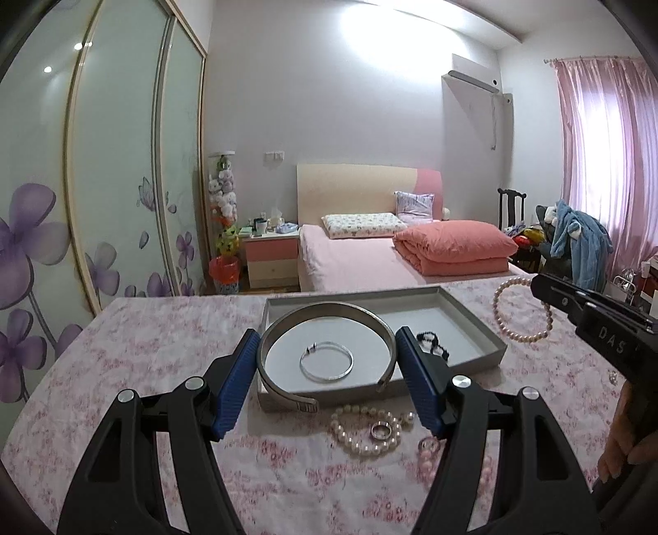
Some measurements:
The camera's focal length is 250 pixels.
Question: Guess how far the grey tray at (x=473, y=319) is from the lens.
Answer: Its depth is about 356 mm.

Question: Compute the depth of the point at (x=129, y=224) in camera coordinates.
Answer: Maybe 970 mm.

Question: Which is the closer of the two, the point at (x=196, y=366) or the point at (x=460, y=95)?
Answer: The point at (x=196, y=366) is nearer.

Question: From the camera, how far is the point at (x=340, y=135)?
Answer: 2128 mm.

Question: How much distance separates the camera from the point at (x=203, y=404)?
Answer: It's about 64 mm away.

